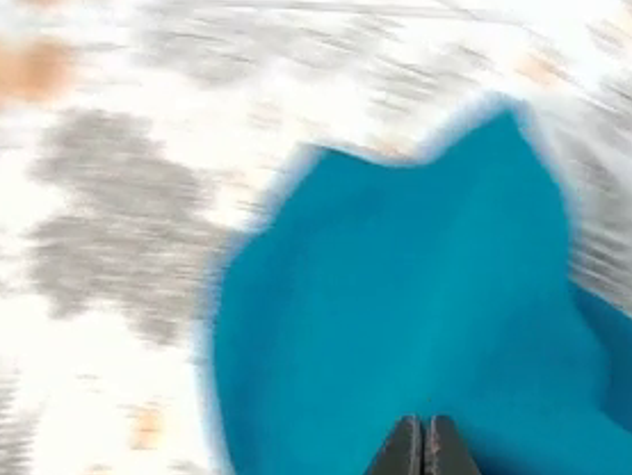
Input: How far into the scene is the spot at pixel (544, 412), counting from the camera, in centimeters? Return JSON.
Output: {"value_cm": 23.3}
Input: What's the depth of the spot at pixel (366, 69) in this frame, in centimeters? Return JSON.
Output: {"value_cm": 33.5}
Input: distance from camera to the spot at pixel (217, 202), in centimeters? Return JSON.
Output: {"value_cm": 35.6}
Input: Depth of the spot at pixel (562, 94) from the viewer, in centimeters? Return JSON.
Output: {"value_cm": 29.6}
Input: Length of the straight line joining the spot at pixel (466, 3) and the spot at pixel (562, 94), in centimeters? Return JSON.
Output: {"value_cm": 5.1}
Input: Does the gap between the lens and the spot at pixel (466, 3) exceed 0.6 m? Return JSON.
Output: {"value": false}
